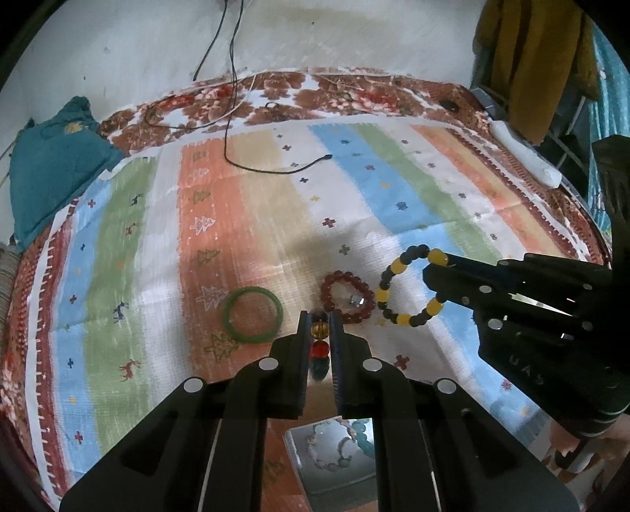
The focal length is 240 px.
I'd like the distance from the camera to the spot at [372, 440]. I'd estimate 20.1 centimeters.
Compute the depth of the striped cloth at [252, 221] in camera coordinates. About 36.1 centimeters.
Estimate depth: the striped bedspread at [256, 189]. Around 40.1 centimeters.
